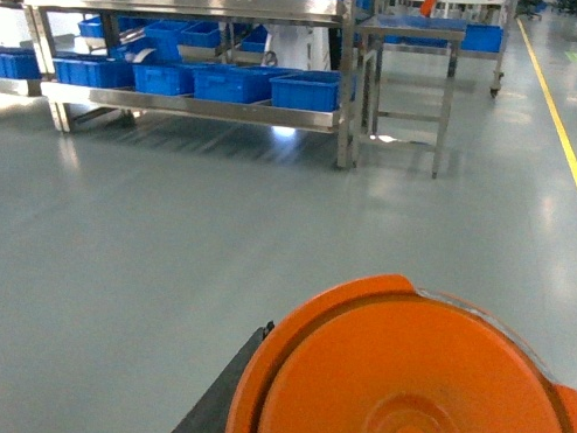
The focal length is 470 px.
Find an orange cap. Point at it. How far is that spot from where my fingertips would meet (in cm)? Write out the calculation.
Where the fingertips would meet: pixel (363, 341), depth ≈ 10.1 cm
Orange cap: pixel (412, 405), depth ≈ 6.7 cm
Ahead = object depth - fingertip depth = 6.7 - 10.1 = -3.4 cm
Right of the fingertips ≈ 0.4 cm
Down from the fingertips ≈ 0.2 cm
Distance = √(ahead² + right² + down²) = √((-3.4)² + 0.4² + 0.2²) = 3.4 cm
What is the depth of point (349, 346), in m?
0.069
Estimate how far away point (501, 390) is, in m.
0.069
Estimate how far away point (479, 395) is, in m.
0.066
